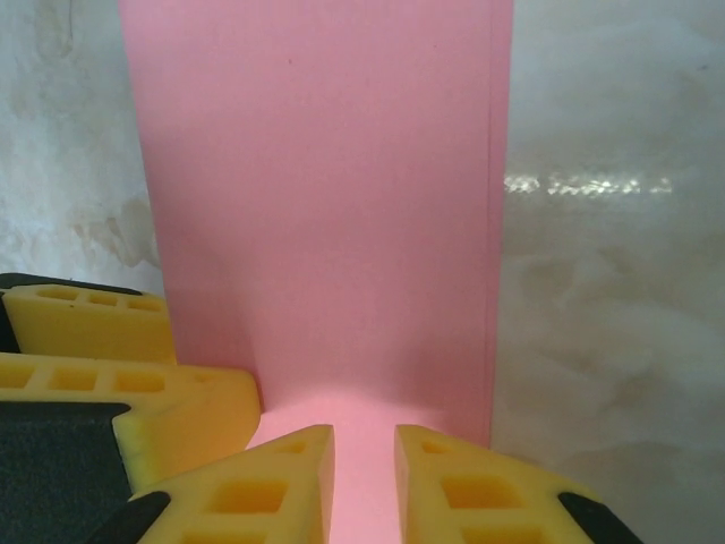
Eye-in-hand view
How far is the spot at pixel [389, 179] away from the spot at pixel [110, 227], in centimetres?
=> 14.1 centimetres.
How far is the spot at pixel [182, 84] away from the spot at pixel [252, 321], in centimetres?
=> 6.7 centimetres.
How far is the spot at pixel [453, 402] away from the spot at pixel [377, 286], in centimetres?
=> 2.9 centimetres.
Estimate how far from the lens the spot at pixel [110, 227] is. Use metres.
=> 0.180 metres.
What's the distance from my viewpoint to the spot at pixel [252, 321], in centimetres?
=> 12.4 centimetres.
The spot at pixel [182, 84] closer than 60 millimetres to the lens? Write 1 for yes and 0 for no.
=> 0
